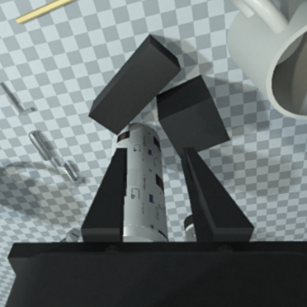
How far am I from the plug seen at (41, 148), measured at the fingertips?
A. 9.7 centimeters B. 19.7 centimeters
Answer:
B
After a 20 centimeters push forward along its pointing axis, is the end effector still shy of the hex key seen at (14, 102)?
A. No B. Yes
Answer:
A
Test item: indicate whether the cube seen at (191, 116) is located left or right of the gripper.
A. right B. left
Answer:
A
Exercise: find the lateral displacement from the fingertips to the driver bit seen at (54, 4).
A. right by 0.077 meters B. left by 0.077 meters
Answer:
B
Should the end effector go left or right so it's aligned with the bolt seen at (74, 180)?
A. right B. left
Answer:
B
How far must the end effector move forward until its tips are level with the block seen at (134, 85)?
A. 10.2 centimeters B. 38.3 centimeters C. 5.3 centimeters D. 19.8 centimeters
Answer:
A
